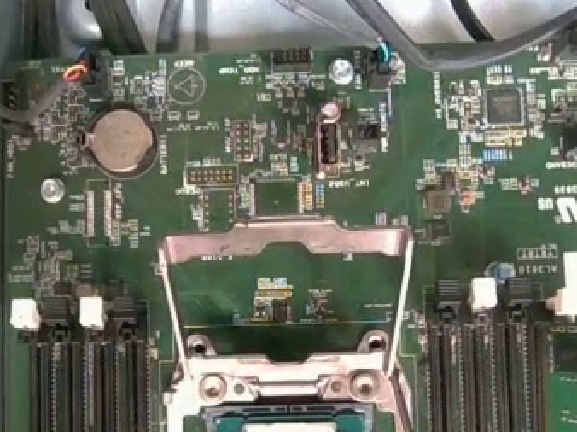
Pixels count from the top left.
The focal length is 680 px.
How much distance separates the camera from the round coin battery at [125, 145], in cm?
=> 21.4 centimetres.
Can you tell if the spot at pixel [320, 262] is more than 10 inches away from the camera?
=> Nope.
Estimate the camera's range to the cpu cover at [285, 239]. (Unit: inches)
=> 8.4 inches.
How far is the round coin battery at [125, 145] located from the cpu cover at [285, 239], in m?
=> 0.059 metres.
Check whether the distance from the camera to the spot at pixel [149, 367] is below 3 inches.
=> Nope.
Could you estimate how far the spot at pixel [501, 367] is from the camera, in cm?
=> 20.7 centimetres.
